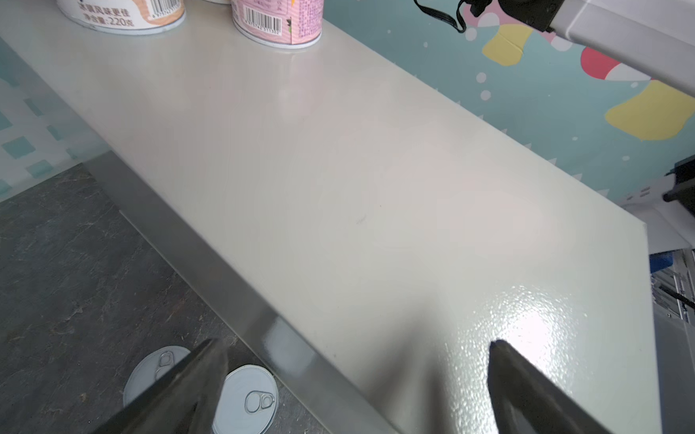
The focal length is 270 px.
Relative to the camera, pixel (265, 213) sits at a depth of 13.0 centimetres.
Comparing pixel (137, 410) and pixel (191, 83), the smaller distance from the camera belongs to pixel (137, 410).
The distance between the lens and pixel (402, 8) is 55.6 centimetres.
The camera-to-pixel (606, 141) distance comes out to 50.3 centimetres.
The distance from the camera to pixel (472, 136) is 20.2 centimetres.
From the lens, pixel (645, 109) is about 44.5 centimetres away.
